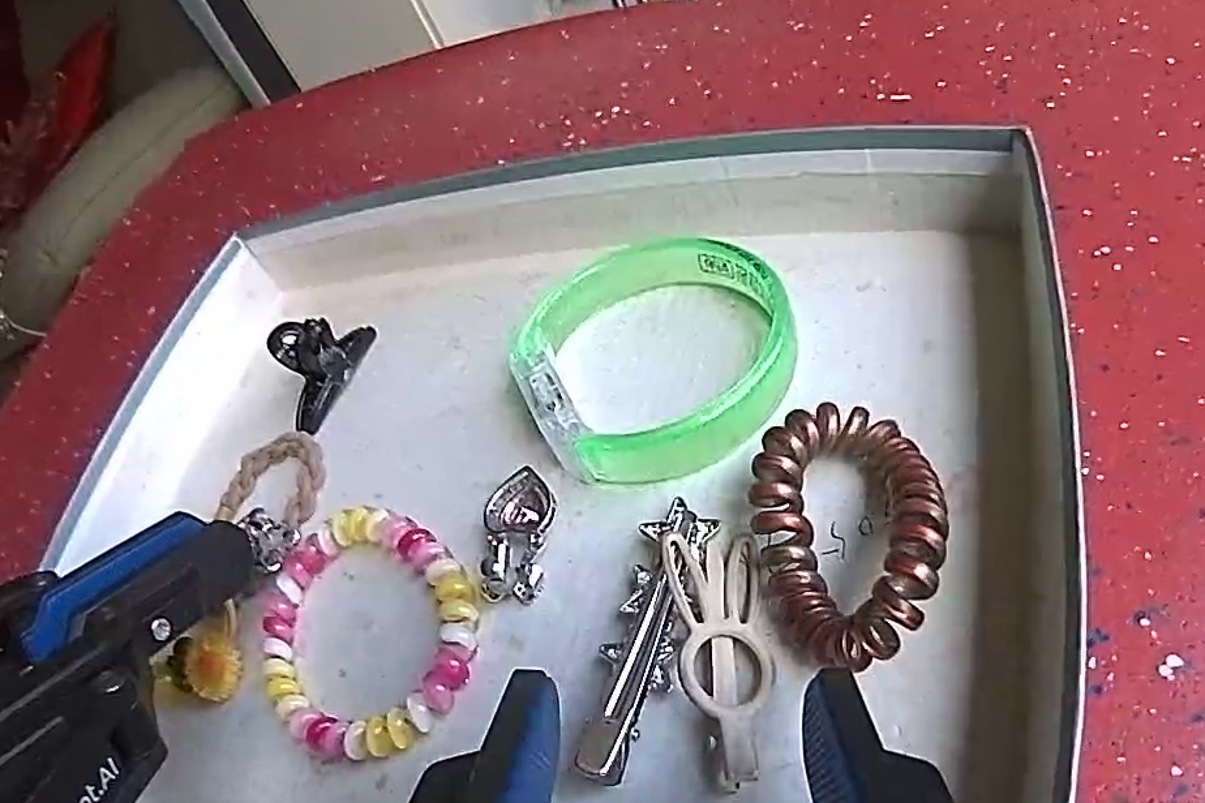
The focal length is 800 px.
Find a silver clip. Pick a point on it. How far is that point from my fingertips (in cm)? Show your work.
Where the fingertips would meet: pixel (683, 714), depth ≈ 12.9 cm
Silver clip: pixel (643, 664), depth ≈ 15.9 cm
Forward = object depth − fingertip depth = 15.9 − 12.9 = 3.0 cm
Right of the fingertips ≈ -0.8 cm
Down from the fingertips ≈ -0.2 cm
Distance = √(forward² + right² + down²) = √(3.0² + (-0.8)² + (-0.2)²) = 3.1 cm
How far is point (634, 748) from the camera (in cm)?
15.7
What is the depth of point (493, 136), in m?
0.321
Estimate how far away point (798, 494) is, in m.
0.167
